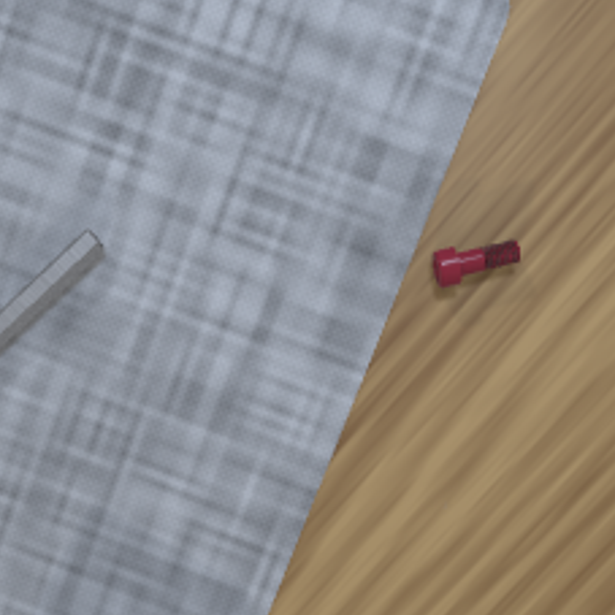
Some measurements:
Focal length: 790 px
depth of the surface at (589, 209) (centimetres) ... 27.7
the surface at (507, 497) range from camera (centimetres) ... 26.8
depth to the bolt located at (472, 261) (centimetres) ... 26.5
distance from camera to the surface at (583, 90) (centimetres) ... 28.0
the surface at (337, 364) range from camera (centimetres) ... 27.1
